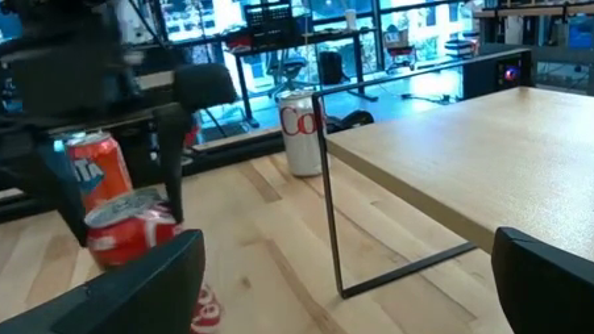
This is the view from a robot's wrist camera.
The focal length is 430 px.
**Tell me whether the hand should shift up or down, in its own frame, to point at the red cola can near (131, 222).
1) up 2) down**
2) down

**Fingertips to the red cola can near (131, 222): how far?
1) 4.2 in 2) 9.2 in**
2) 9.2 in

